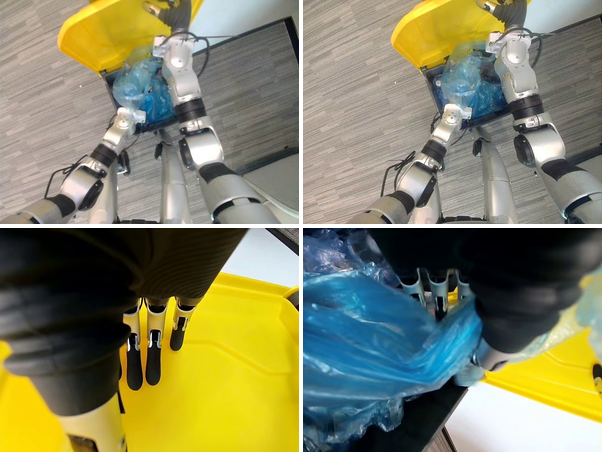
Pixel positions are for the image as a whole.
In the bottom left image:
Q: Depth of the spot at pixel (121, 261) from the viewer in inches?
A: 2 in
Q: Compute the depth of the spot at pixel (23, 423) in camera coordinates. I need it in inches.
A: 5 in
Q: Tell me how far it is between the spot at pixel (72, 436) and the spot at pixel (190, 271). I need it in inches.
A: 4 in
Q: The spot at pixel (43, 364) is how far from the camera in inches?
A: 2 in
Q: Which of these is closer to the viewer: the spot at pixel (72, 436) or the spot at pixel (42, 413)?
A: The spot at pixel (72, 436)
